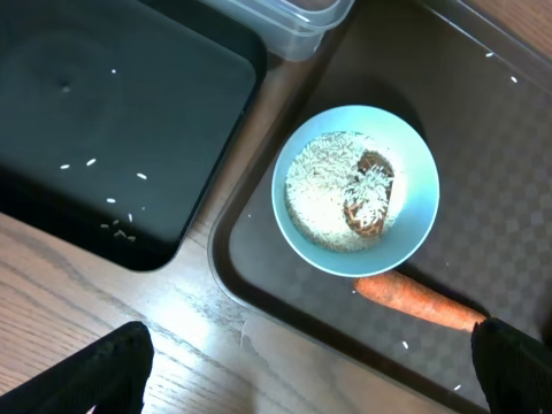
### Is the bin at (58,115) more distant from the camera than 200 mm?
yes

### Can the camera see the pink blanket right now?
no

